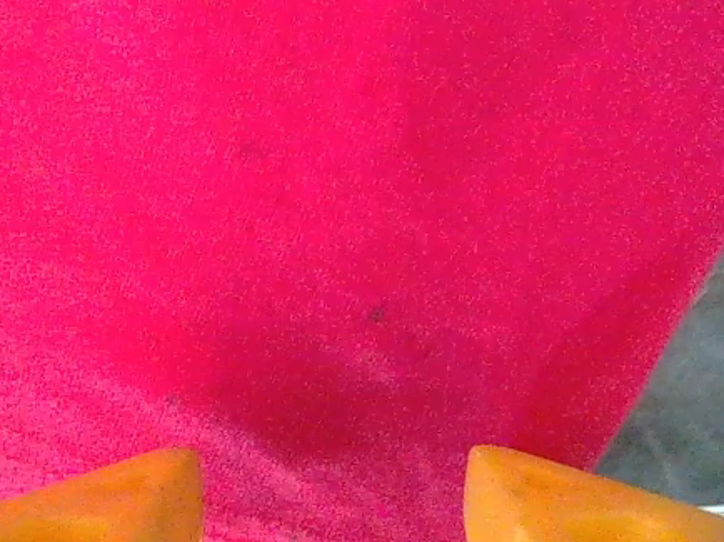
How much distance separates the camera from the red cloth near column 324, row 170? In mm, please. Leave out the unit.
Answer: 87
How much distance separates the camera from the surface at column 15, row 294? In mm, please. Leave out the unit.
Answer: 100
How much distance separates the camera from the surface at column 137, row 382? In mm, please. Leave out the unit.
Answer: 103
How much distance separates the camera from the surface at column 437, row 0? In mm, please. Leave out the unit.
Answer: 76
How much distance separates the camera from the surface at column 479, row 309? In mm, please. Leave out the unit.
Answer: 92
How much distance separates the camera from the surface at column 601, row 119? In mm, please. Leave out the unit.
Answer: 80
